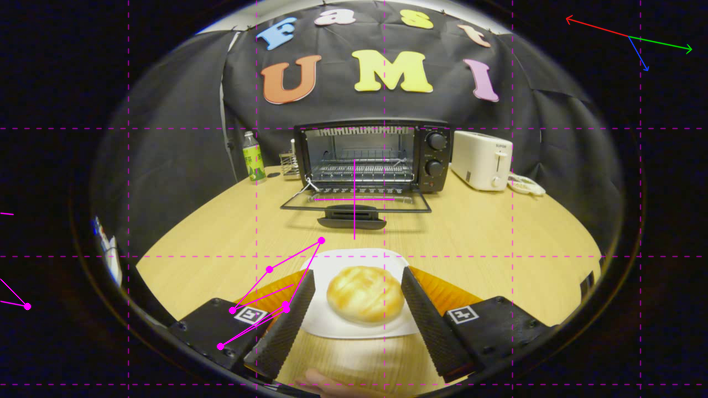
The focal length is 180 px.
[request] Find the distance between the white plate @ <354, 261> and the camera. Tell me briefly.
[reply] 0.23m or so.
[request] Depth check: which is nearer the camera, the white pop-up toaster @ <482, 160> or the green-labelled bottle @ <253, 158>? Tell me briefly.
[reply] Closer: the white pop-up toaster
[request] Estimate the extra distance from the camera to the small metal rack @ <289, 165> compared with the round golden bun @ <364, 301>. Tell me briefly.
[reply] 0.40m more distance.
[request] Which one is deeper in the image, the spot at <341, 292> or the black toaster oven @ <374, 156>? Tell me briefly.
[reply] It's the black toaster oven @ <374, 156>.
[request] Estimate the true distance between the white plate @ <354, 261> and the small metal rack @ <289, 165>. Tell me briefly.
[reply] About 0.44m.
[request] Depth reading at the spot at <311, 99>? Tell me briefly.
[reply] Maybe 0.63m.
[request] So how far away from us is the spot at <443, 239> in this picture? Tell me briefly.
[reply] That's 0.26m.
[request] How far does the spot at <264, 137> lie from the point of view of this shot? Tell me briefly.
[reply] Roughly 0.71m.
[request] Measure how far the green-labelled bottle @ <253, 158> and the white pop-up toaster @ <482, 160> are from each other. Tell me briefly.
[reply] I'd say 0.66m.
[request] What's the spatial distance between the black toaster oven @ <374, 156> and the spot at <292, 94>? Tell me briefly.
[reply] Roughly 0.53m in a straight line.
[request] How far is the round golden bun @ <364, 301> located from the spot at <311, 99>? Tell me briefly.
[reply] Best guess: 0.82m.
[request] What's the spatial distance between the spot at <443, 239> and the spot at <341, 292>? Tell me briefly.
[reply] Approximately 0.19m.
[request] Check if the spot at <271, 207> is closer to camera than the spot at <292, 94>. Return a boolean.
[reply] True
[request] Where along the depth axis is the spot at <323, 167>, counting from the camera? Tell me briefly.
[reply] Close to 0.47m.
